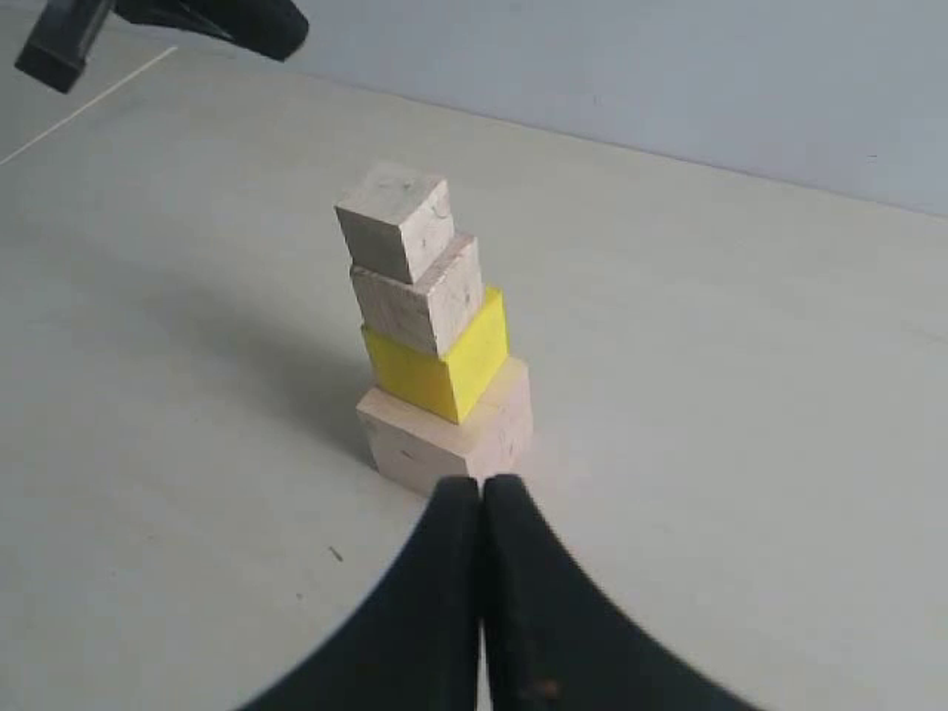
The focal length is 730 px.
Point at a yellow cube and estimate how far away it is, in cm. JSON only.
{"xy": [446, 385], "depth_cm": 40.9}
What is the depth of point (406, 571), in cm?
8.6
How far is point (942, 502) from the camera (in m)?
0.457
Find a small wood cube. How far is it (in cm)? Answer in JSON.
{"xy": [396, 221], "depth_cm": 33.3}
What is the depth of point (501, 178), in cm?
73.8
